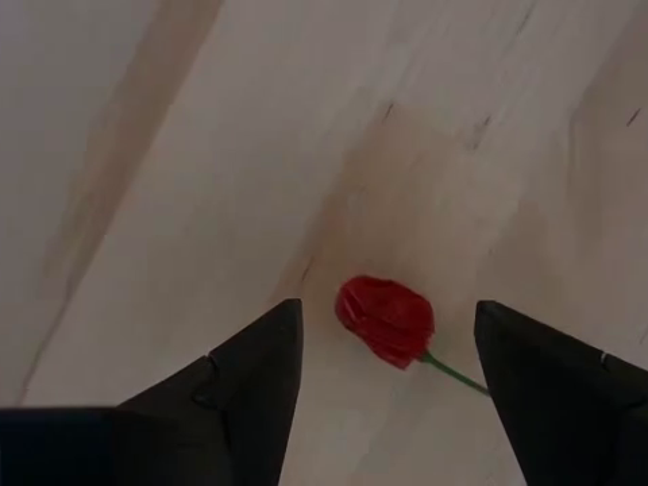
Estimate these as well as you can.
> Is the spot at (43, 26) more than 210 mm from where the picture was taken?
Nope.
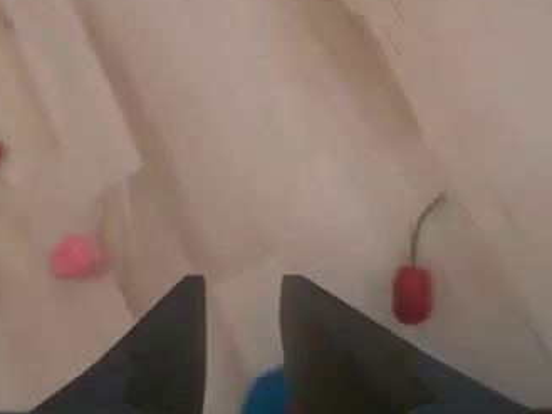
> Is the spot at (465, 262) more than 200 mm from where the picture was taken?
Yep.
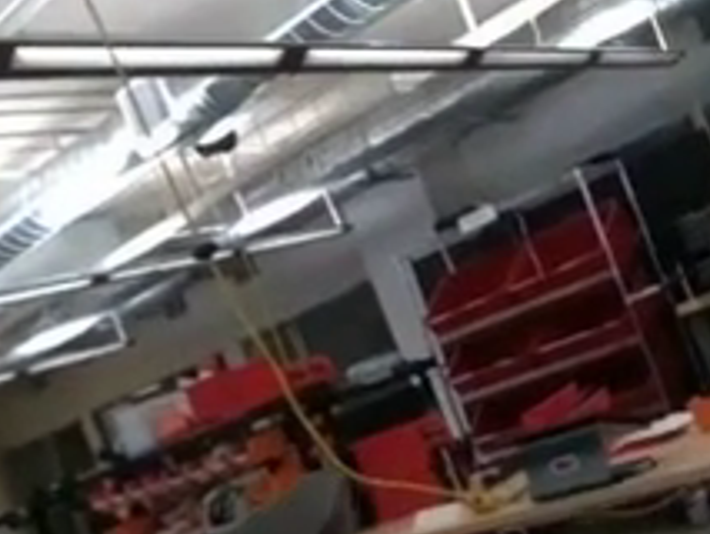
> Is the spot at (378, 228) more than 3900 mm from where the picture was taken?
Yep.
